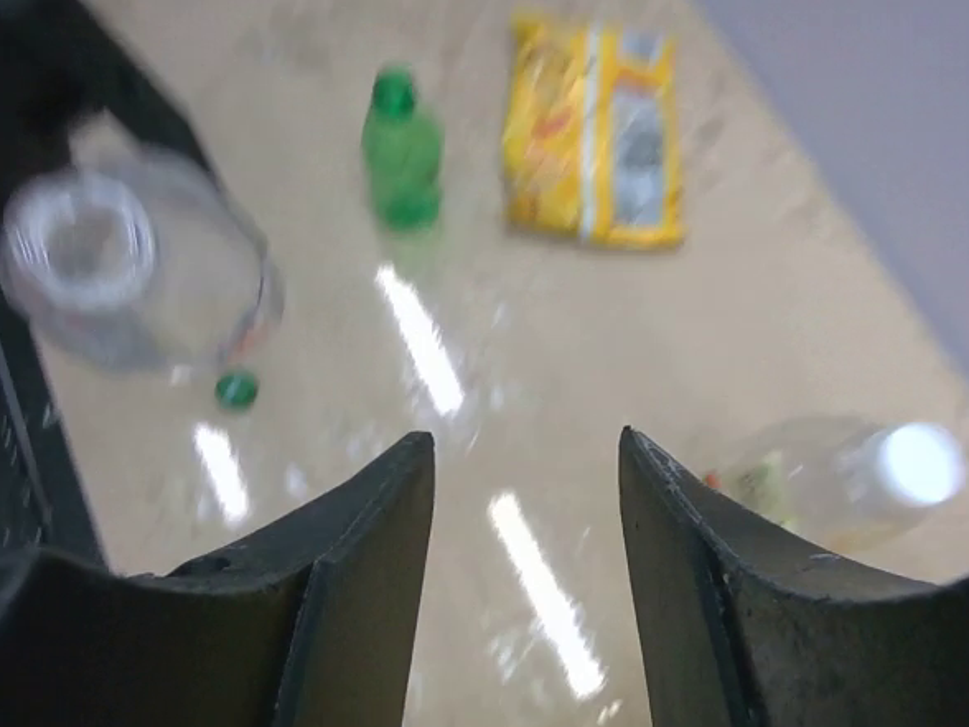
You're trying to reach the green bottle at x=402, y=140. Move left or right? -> I'd say left.
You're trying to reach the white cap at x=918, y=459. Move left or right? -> I'd say right.
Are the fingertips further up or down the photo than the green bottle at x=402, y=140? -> The fingertips are further down in the photo.
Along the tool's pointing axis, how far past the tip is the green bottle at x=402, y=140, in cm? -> Roughly 33.9 cm ahead of the tips.
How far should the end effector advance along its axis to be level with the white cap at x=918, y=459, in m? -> 0.080 m in the pointing direction.
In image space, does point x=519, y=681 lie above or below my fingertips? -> Point x=519, y=681 appears below the fingertips in the image.
